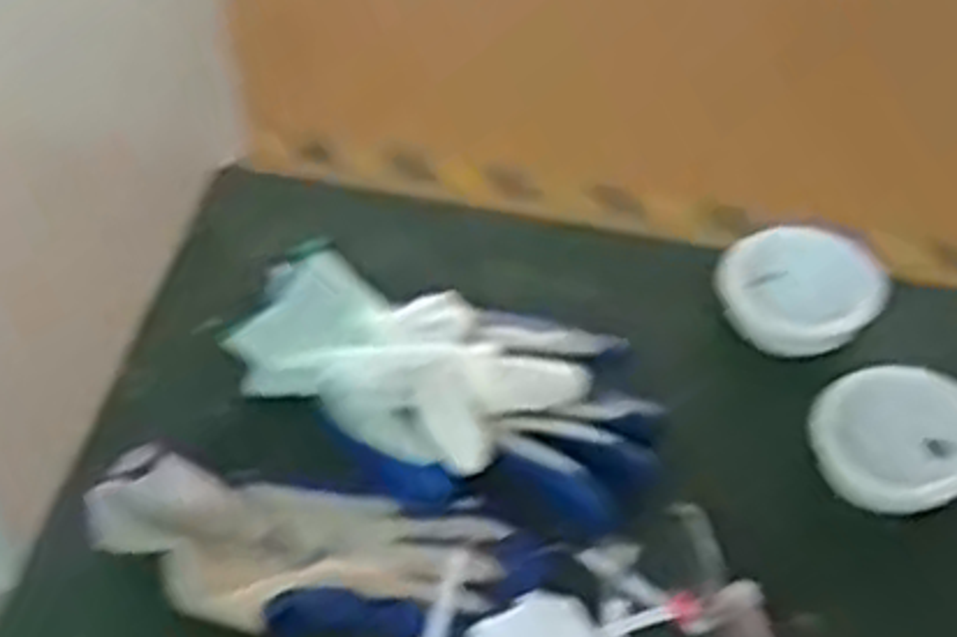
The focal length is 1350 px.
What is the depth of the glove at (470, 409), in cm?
63.9
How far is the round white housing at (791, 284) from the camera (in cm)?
67.4
